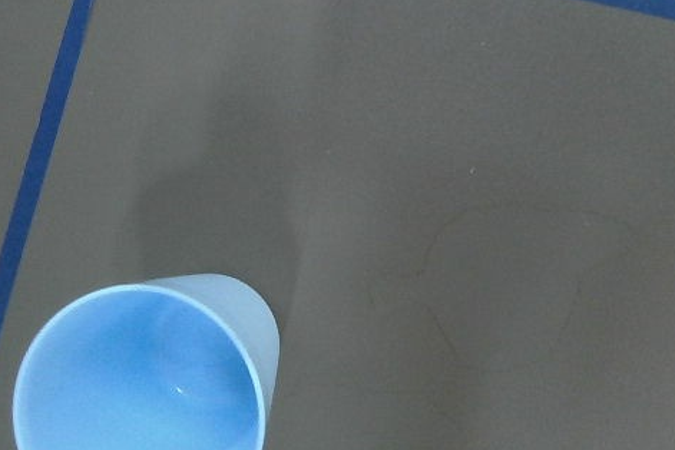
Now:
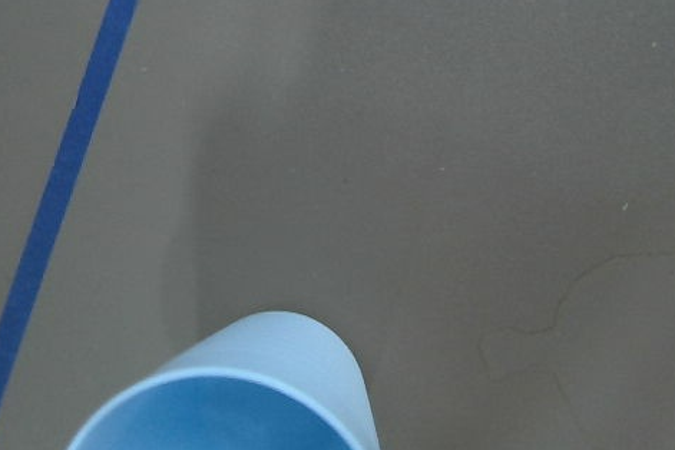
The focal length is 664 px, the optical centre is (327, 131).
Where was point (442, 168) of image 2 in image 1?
[326, 152]
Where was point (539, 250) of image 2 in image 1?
[405, 210]
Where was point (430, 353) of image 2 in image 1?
[328, 299]
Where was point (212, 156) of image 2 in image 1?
[148, 157]
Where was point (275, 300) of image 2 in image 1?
[204, 266]
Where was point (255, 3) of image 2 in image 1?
[174, 35]
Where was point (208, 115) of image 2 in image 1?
[143, 125]
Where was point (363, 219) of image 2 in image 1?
[268, 197]
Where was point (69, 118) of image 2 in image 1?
[34, 135]
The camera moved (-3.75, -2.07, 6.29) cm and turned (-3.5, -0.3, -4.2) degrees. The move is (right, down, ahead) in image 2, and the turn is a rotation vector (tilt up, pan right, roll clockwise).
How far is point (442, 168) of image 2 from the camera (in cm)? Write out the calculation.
In image 1: (326, 152)
Lens distortion: small
Corrected for the turn = (326, 152) rotated by (3.5, 0.3, 4.2) degrees = (329, 111)
Parallax in x = 329 - 442 = -113 px
Pixels from centre = 329 - 327 = 2 px
Depth = (focal length * move right - pixels from centre * move ahead) / parallax = (664 * (-3.75) - 2 * 6.29) / (-113) = (-2490 - 12.58) / (-113) = -2502.58 / (-113) = 22.1 cm
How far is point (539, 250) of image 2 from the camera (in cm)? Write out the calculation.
In image 1: (405, 210)
Lens distortion: small
Corrected for the turn = (405, 210) rotated by (3.5, 0.3, 4.2) degrees = (404, 175)
Parallax in x = 404 - 539 = -135 px
Pixels from centre = 404 - 327 = 77 px
Depth = (focal length * move right - pixels from centre * move ahead) / parallax = (664 * (-3.75) - 77 * 6.29) / (-135) = (-2490 - 484.33) / (-135) = -2974.33 / (-135) = 22.0 cm
